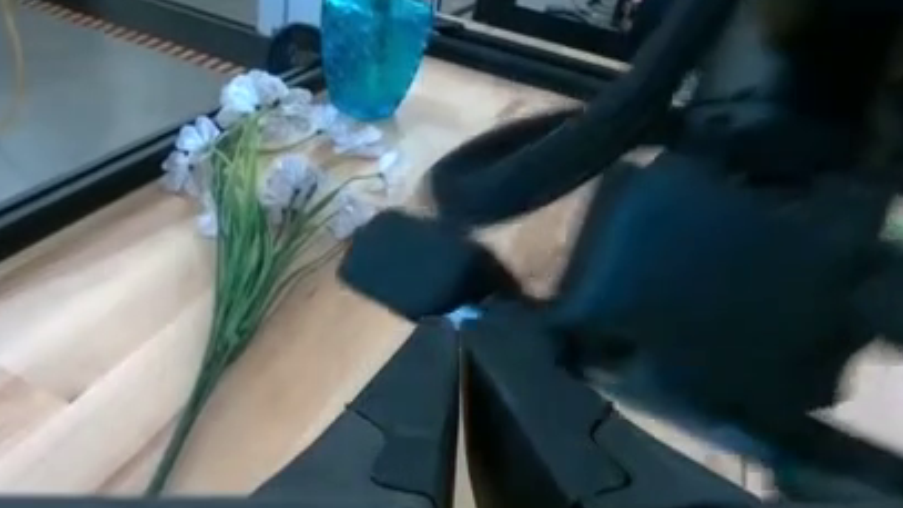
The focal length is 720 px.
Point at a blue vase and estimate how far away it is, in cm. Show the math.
Position in the image: (376, 16)
Endpoints: (322, 36), (429, 36)
Size in pixels = 429 - 322 = 107 px
Actual size ~ 8.3 cm
Depth = focal length * actual size / size in pixels = 720 * 8.3 / 107 = 55.9 cm
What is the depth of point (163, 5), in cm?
359.8
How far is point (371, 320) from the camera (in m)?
0.367
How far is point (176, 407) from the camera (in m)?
0.296
